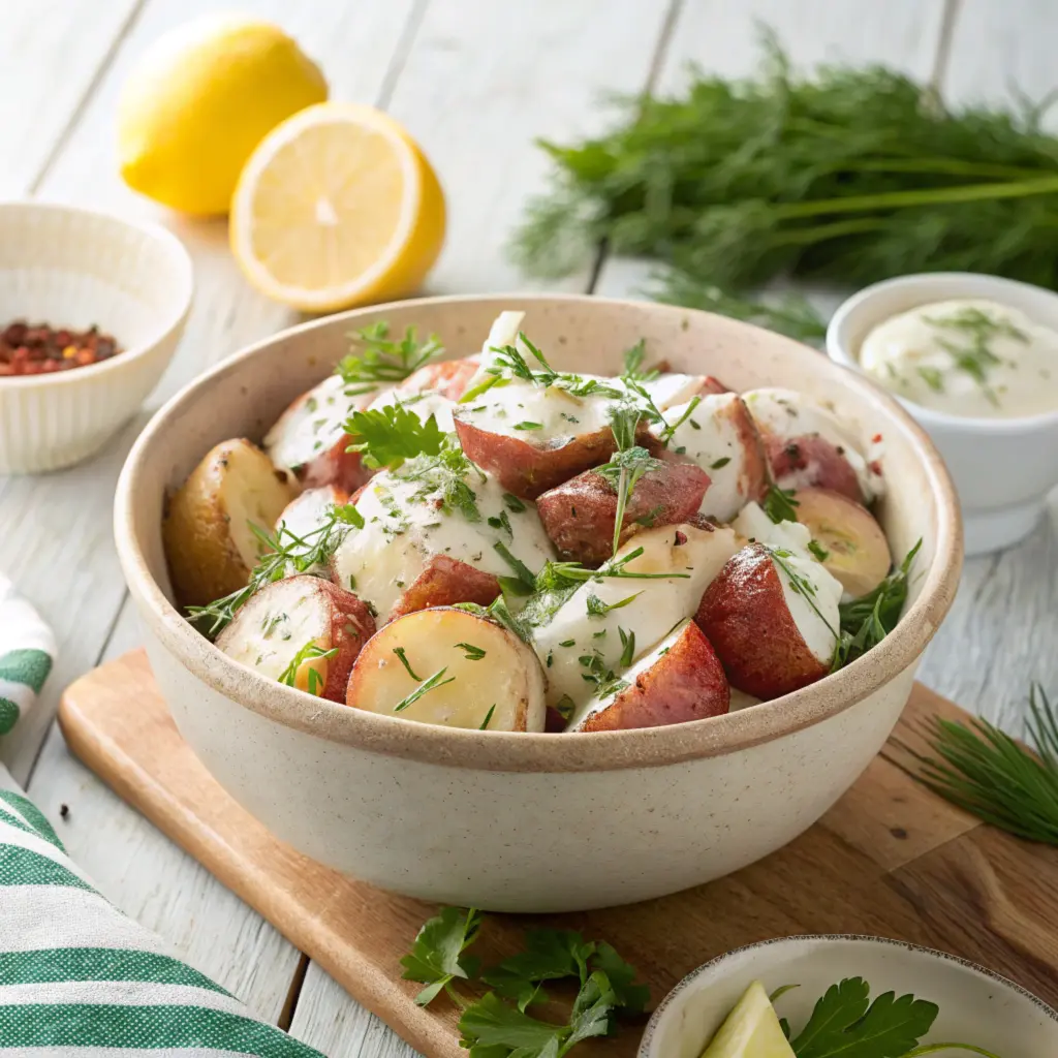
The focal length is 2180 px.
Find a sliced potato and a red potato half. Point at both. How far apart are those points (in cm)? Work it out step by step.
Sliced potato: at (628, 607), depth ≈ 45.6 cm
Red potato half: at (449, 673), depth ≈ 44.2 cm
Difference across the image ≈ 3.9 cm
Depth difference = 45.6 - 44.2 = 1.4 cm
Straight-line distance = sqrt(difference across the image^2 + depth difference^2) = sqrt(3.9^2 + 1.4^2) = 4.1 cm
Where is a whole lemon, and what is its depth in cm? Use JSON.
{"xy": [209, 107], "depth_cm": 76.0}
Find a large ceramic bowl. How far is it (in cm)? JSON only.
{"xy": [534, 779], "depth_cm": 43.0}
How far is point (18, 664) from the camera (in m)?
0.553
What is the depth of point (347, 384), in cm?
53.7
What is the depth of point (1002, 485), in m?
0.635
